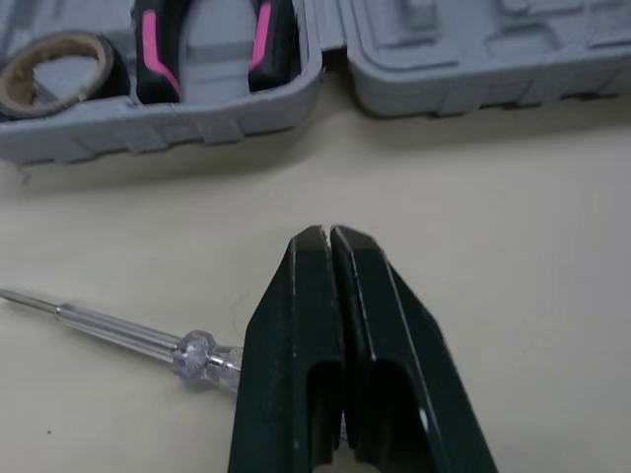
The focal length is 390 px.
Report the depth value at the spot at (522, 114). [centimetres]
~13.3 centimetres
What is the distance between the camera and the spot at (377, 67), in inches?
~4.9 inches
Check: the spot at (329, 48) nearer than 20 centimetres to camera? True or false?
true
